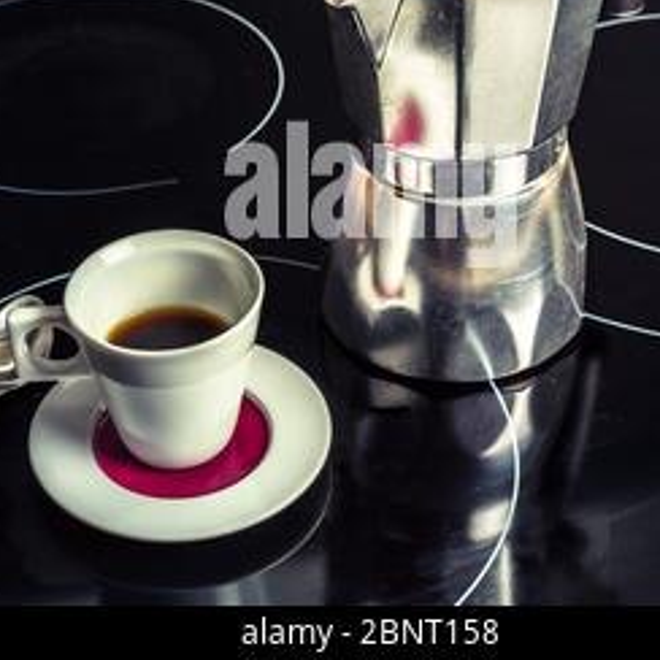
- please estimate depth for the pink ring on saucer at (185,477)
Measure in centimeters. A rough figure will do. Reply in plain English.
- The camera is separated from the pink ring on saucer at (185,477) by 93 cm.
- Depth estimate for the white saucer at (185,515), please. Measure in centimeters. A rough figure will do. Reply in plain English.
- The depth of the white saucer at (185,515) is 91 cm.
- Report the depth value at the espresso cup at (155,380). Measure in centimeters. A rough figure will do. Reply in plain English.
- The depth of the espresso cup at (155,380) is 89 cm.
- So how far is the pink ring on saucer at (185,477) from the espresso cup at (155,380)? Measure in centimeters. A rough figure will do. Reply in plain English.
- The straight-line distance between the pink ring on saucer at (185,477) and the espresso cup at (155,380) is 5 cm.
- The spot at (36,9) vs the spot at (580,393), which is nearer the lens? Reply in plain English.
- Between the spot at (36,9) and the spot at (580,393), the one that comes first in depth is the spot at (580,393).
